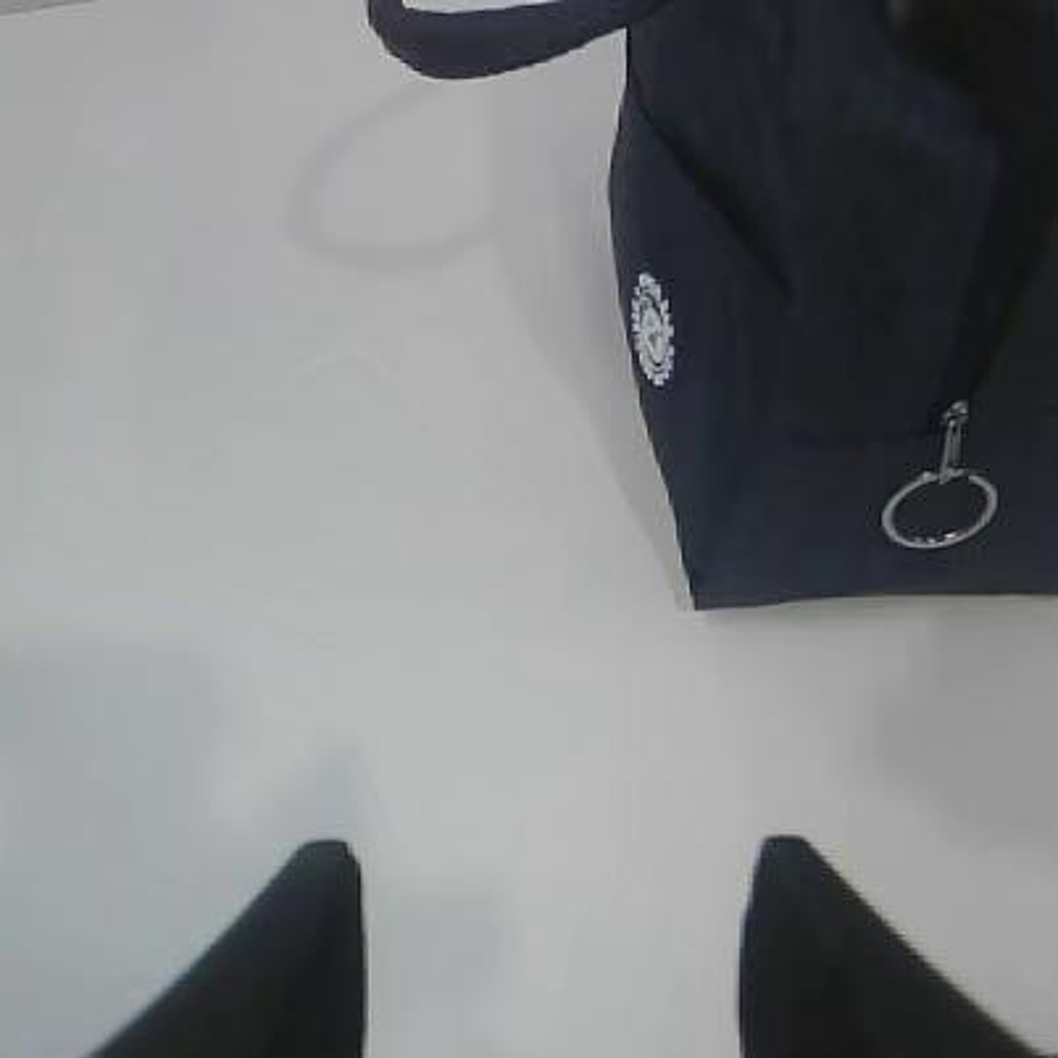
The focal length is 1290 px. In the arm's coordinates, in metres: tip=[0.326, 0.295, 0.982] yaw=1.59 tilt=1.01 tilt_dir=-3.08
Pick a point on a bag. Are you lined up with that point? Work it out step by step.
Bag: at (922, 288)
Where the gripper would land if lowered vertically: below the image
Gap right in the image ≈ 0.082 m
Gap up in the image ≈ 0.195 m
Image right, in the arm's axes = (cos(yaw), sin(yaw)) = (cos(1.59), sin(1.59)) = (-0.019, 1.000)
Image up, in the arm's axes = (-sin(yaw), cos(yaw)) = (-1.000, -0.019)
Move = gap right · image right + gap up · image up = 0.082 · (-0.019, 1.000) + 0.195 · (-1.000, -0.019) = (-0.197, 0.078) m
New position = tip + move = (0.326, 0.295) + (-0.197, 0.078) = (0.129, 0.373) m
Distance to move = √((-0.197)² + 0.078²) = 0.212 m
Lined up (within 0.02 m)? 0.212 ≥ 0.02, so no
